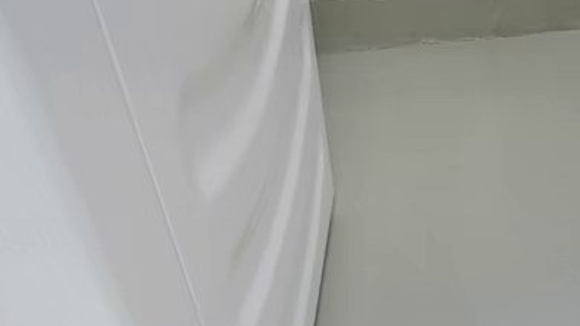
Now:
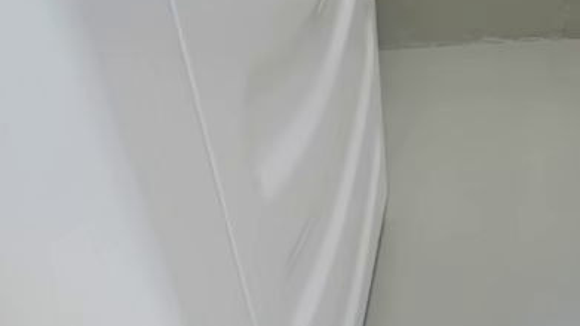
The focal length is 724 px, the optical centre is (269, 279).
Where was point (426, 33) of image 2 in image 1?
[364, 36]
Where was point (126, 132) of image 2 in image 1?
[65, 144]
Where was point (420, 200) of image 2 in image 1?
[368, 198]
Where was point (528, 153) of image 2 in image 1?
[469, 148]
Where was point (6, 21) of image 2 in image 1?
out of view
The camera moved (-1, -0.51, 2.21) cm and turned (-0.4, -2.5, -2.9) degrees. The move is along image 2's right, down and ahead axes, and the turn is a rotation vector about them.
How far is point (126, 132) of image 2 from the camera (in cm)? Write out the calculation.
Same point in image 1: (65, 144)
Lens distortion: small
Corrected for the turn = (65, 144) rotated by (0.4, 2.5, 2.9) degrees = (106, 131)
Disparity in x = 106 - 126 = -20 px
Pixels from centre = 106 - 269 = -163 px
Depth = (focal length * move right - pixels from centre * move ahead) / disparity = (724 * (-1) - (-163) * 2.21) / (-20) = (-724 - (-360.23)) / (-20) = -363.77 / (-20) = 18.2 cm
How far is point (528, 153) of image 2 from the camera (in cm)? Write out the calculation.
Same point in image 1: (469, 148)
Lens distortion: small
Corrected for the turn = (469, 148) rotated by (0.4, 2.5, 2.9) degrees = (510, 152)
Disparity in x = 510 - 528 = -18 px
Pixels from centre = 510 - 269 = 241 px
Depth = (focal length * move right - pixels from centre * move ahead) / disparity = (724 * (-1) - 241 * 2.21) / (-18) = (-724 - 532.61) / (-18) = -1256.61 / (-18) = 69.8 cm
